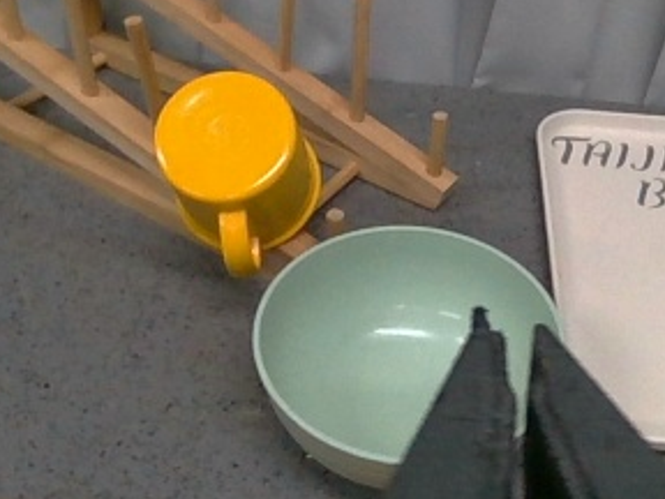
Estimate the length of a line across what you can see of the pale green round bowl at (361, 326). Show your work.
True span ≈ 13.3 cm
Edges: (271, 398), (541, 285)
Span in pixels = √((541 − 271)² + (398 − 285)²) = 293 px
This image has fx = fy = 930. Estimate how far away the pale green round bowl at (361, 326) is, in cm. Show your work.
Distance = focal length × true span / span in pixels = 930 × 13.3 / 293 = 42.2 cm
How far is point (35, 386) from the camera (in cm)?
43.5
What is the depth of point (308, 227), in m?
0.54
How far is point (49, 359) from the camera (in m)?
0.45
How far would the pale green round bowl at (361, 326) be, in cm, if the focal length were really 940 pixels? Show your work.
Distance = focal length × true span / span in pixels = 940 × 13.3 / 293 = 42.7 cm
